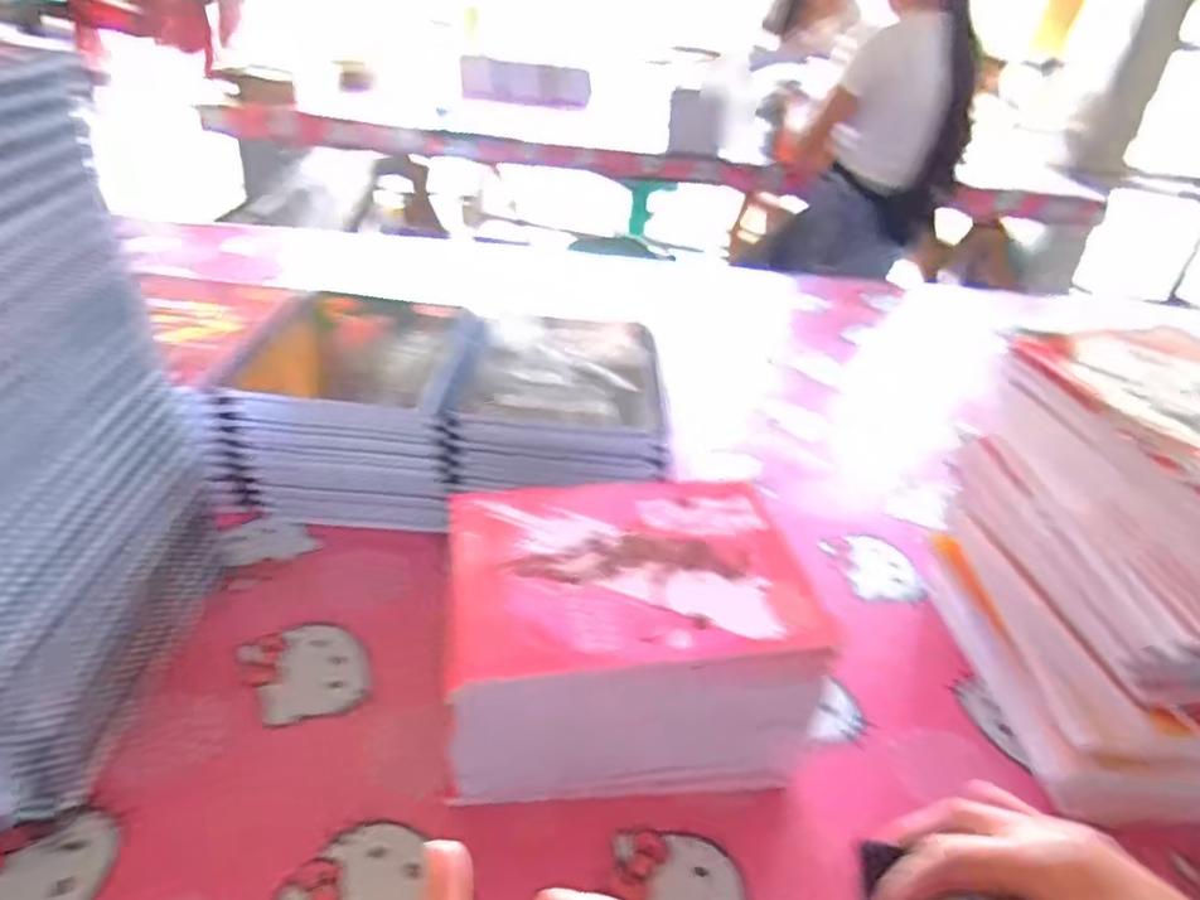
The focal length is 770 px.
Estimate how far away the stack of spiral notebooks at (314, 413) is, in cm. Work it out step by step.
Endpoints: (184, 399), (447, 399)
True span ≈ 22.5 cm
Span in pixels = 447 - 184 = 263 px
Depth = focal length · true span / span in pixels = 770 · 22.5 / 263 = 65.9 cm
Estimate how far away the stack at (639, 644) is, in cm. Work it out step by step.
Endpoints: (446, 644), (837, 644)
True span ≈ 23.9 cm
Span in pixels = 837 - 446 = 391 px
Depth = focal length · true span / span in pixels = 770 · 23.9 / 391 = 47.1 cm
